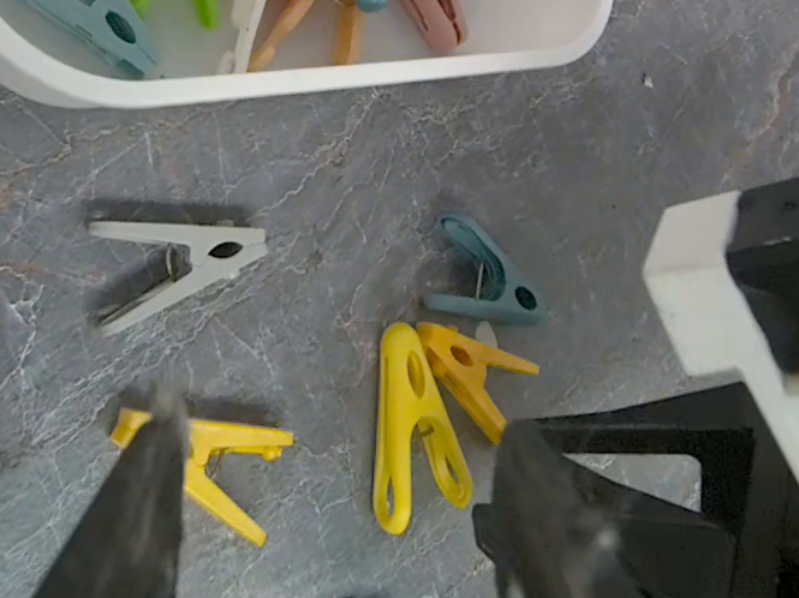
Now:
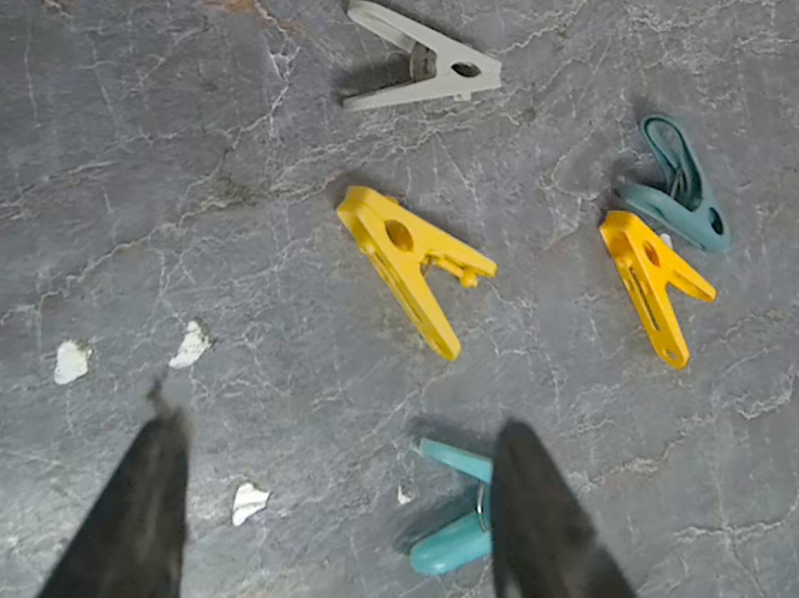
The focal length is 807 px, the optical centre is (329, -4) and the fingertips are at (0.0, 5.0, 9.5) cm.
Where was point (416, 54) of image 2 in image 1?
[170, 253]
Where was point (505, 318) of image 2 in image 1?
[321, 473]
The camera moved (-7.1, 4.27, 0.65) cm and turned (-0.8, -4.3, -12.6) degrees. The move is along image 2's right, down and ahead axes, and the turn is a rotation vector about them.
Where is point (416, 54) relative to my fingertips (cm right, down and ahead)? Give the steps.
Match in image 1: (170, 253)
Lens distortion: small
With the camera's turn undone = (170, 253) rotated by (0.8, 4.3, 12.6) degrees = (182, 204)
Shift in x = 182 - 416 = -234 px
Pixels from centre = 182 - 329 = -147 px
Depth = (focal length × move right - pixels from centre × move ahead) / shift = (807 × (-7.1) - (-147) × 0.65) / (-234) = (-5729.7 - (-95.55)) / (-234) = -5634.15 / (-234) = 24.1 cm
Right of the camera = (x - centre x) × depth / focal length = (416 - 329) × 24.1 / 807 = 2.6 cm
Down from the camera = (y - centre y) × depth / focal length = (54 - (-4)) × 24.1 / 807 = 1.7 cm
From the fingertips = (right, down, depth) - fingertips = (2.6, 1.7, 24.1) - (0.0, 5.0, 9.5) = (2.6, -3.3, 14.6) cm
Is that point where the fingertips would close? no
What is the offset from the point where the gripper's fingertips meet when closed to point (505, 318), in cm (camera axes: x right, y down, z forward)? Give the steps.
Match in image 1: (321, 473)
Lens distortion: small
With the camera's turn undone = (321, 473) rotated by (0.8, 4.3, 12.6) degrees = (279, 450)
Shift in x = 279 - 505 = -226 px
Pixels from centre = 279 - 329 = -50 px
Depth = (focal length × move right - pixels from centre × move ahead) / shift = (807 × (-7.1) - (-50) × 0.65) / (-226) = (-5729.7 - (-32.5)) / (-226) = -5697.2 / (-226) = 25.2 cm
Right of the camera ≈ 5.5 cm
Down from the camera ≈ 9.4 cm
From the fingertips = (right, down, depth) - fingertips = (5.5, 9.4, 25.2) - (0.0, 5.0, 9.5) = (5.5, 4.4, 15.7) cm
Is that point where the fingertips would close? no
